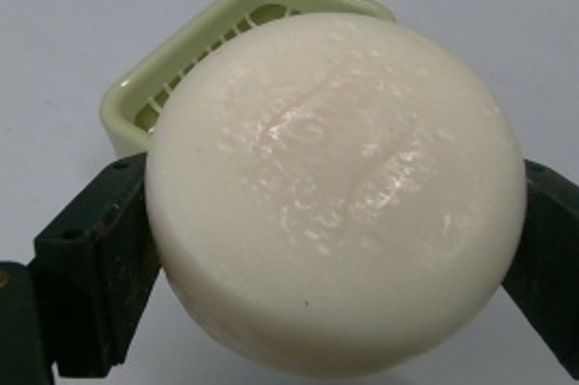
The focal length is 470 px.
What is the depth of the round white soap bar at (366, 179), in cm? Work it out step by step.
True span ~ 6.0 cm
Opposite edges: (161, 261), (507, 123)
Span in the image = sqrt((507 - 161)**2 + (261 - 123)**2) = 373 px
Depth = focal length * true span / span in the image = 470 * 6.0 / 373 = 7.6 cm
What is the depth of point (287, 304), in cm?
6.3
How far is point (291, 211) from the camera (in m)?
0.069
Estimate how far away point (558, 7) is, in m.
0.254
